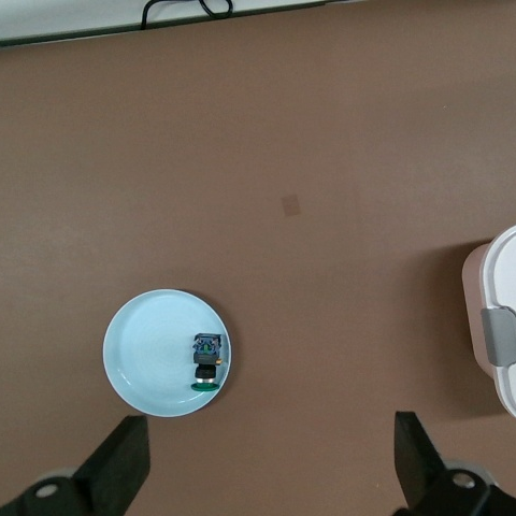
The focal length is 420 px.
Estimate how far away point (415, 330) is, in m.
0.605
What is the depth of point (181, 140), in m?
0.603
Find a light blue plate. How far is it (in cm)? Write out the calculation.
Pixel: (149, 364)
Edge pixels: (103, 353), (230, 353)
Size in the image = 230 - 103 = 127 px
Physical size: about 18.3 cm
Distance from the camera = focal length * physical size / size in the image = 420 * 18.3 / 127 = 60.5 cm
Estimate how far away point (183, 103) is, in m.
0.602
